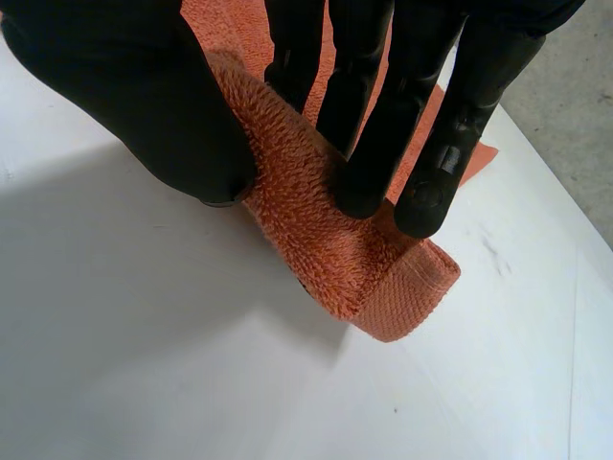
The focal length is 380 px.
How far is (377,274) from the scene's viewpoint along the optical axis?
135 mm

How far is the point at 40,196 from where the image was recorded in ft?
0.394

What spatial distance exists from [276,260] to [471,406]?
134 millimetres

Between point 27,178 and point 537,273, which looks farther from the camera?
point 537,273

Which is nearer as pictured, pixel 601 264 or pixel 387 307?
pixel 387 307

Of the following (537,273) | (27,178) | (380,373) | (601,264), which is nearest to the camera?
(27,178)

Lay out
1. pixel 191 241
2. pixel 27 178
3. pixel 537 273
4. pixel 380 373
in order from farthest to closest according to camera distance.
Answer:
pixel 537 273
pixel 380 373
pixel 191 241
pixel 27 178

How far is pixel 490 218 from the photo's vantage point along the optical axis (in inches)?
13.07

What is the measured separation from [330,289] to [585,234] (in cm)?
55.4

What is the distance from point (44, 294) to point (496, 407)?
22.7 cm

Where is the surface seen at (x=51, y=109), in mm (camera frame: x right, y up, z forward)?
(-91, 42, 135)

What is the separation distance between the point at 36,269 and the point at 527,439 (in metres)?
0.257

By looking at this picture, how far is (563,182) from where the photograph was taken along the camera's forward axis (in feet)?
1.939

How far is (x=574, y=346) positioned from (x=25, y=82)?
0.401 metres

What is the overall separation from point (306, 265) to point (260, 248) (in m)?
0.037

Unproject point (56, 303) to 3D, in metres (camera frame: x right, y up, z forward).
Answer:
(-0.072, -0.022, 0.109)

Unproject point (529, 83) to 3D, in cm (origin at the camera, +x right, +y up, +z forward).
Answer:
(34.1, 21.6, 56.5)

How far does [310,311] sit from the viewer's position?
0.163 metres

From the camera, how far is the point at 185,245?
14.3cm

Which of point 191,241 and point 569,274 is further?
point 569,274

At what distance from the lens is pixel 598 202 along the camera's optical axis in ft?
1.889

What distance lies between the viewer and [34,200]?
4.65 inches

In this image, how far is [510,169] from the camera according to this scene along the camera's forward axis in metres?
0.448
